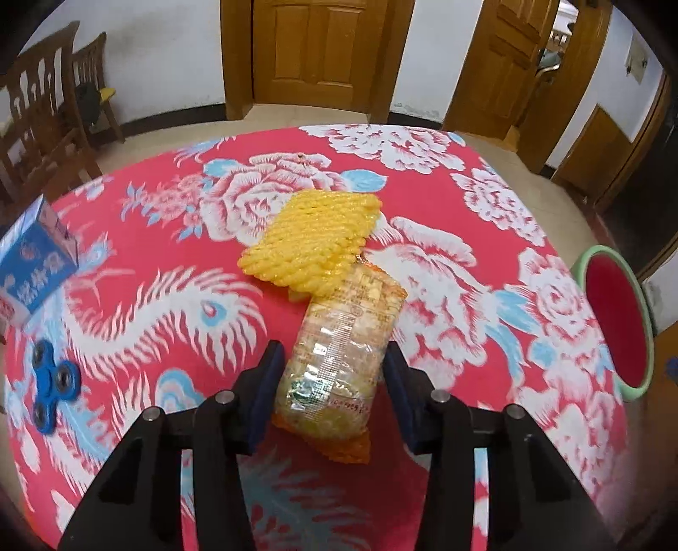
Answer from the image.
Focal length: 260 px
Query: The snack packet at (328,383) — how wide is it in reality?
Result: 0.037 m
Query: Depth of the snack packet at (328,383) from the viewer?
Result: 0.098 m
